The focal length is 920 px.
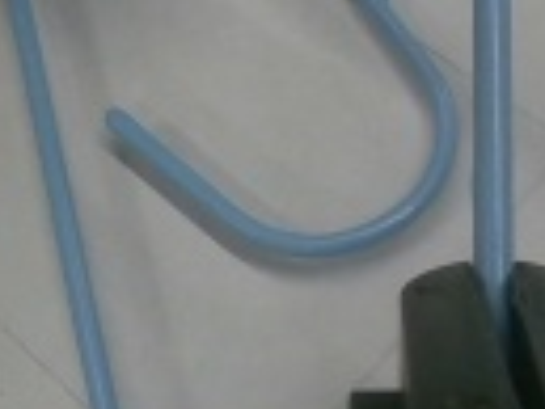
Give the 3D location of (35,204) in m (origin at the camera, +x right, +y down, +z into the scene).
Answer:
(-0.044, 0.001, 0.185)

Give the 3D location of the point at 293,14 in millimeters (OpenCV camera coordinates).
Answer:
(5, -37, 189)

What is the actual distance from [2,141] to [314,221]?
0.217ft

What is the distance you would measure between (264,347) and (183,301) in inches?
0.70

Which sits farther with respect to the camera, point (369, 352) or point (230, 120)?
point (230, 120)

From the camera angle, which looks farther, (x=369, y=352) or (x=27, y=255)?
(x=27, y=255)

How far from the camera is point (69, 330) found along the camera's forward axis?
17.3cm

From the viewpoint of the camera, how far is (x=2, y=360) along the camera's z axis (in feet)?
0.569

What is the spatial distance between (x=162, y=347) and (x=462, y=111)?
0.070 m

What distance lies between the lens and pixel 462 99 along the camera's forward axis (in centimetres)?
17.3

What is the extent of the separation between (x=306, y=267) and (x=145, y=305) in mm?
30

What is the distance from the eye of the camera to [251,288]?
0.168m

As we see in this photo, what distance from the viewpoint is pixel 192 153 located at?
0.182 m

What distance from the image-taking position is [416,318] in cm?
9.4

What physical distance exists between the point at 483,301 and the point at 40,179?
4.45 inches

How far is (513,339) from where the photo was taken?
9.4 centimetres

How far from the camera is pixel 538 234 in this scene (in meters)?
0.159

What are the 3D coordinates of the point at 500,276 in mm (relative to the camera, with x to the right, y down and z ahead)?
(28, 9, 111)

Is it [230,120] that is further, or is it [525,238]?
[230,120]

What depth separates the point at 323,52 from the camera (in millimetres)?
184
